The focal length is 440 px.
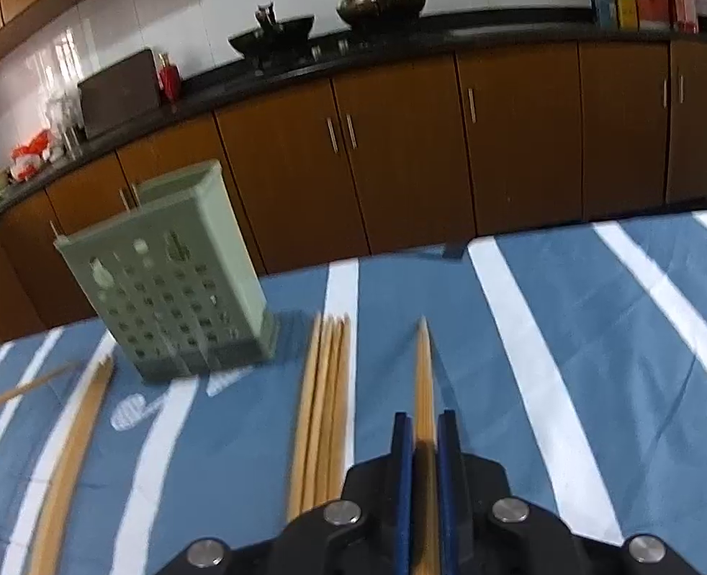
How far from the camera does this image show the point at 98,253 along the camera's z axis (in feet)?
0.91

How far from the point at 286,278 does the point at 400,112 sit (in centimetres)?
102.6

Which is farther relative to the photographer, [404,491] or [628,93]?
[628,93]

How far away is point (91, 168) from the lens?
1.33m

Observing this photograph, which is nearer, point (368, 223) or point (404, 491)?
point (404, 491)

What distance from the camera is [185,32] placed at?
1595mm

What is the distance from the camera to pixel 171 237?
0.27 metres

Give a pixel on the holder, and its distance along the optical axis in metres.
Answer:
(168,279), 0.293 metres

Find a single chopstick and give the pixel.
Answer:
[423, 373]

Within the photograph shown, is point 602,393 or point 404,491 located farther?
point 602,393

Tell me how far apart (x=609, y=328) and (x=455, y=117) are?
117.6 cm

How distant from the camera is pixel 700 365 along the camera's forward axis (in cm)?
21.9

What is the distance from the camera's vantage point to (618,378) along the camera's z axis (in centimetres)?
23.4

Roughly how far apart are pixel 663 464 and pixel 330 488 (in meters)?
0.18

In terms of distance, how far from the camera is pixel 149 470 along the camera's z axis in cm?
26.6

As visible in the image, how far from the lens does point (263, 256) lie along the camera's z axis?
1551 millimetres

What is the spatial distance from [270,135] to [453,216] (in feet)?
2.21

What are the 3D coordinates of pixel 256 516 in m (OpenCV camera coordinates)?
(-0.059, 0.126, 0.221)

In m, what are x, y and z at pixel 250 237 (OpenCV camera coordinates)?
(-0.362, -0.175, 1.510)
